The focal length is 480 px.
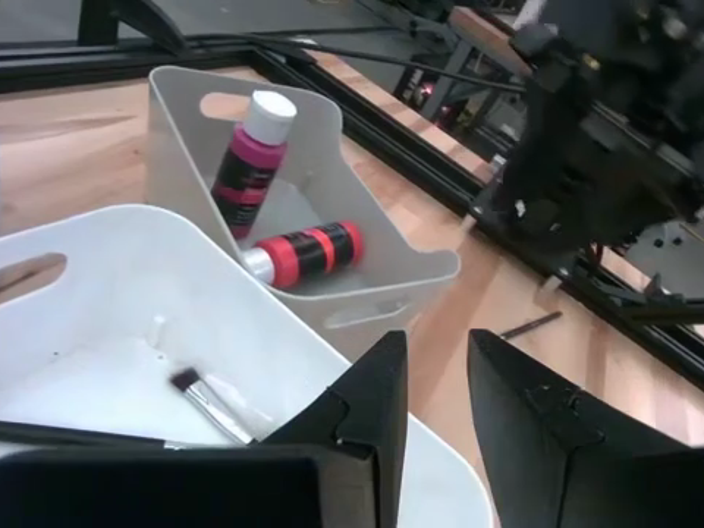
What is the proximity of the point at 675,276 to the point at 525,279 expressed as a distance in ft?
9.85

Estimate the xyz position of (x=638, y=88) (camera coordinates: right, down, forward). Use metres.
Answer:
(0.133, -0.082, 0.208)

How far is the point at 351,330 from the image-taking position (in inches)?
10.27

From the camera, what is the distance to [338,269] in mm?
352

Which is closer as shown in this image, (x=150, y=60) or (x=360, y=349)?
(x=360, y=349)

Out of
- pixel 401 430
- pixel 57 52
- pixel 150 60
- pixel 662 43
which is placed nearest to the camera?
pixel 401 430

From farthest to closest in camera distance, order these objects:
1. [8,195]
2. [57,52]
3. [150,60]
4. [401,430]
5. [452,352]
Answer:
[150,60], [57,52], [452,352], [8,195], [401,430]

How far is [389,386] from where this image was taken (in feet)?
0.25

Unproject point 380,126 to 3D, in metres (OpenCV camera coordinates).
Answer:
(0.035, -0.161, 0.560)

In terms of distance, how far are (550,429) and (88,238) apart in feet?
0.64

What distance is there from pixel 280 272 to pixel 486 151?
237.4cm

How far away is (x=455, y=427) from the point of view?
0.30 meters

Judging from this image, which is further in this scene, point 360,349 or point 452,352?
point 452,352

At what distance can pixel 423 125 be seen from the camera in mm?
645

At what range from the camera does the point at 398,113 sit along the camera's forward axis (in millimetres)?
635

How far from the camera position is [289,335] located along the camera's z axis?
20.1cm

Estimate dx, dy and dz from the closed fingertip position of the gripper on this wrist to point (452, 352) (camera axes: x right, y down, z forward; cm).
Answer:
(5.4, 4.6, 23.8)

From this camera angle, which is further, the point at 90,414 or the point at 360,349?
the point at 360,349

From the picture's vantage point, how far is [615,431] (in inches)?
2.28

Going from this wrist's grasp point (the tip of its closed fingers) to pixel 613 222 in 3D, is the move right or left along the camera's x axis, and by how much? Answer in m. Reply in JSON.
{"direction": "right", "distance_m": 0.112}

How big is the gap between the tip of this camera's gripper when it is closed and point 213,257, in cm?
13.2

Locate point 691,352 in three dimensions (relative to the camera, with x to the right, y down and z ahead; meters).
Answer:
(0.361, 0.095, 0.466)

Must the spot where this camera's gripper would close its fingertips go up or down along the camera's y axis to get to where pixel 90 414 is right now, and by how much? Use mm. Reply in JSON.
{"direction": "down", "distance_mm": 46}

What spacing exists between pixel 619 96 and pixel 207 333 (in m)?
0.23

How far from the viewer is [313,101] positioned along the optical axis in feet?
1.21

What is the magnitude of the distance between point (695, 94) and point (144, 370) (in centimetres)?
28.3

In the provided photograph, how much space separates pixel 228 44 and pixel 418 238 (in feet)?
0.98
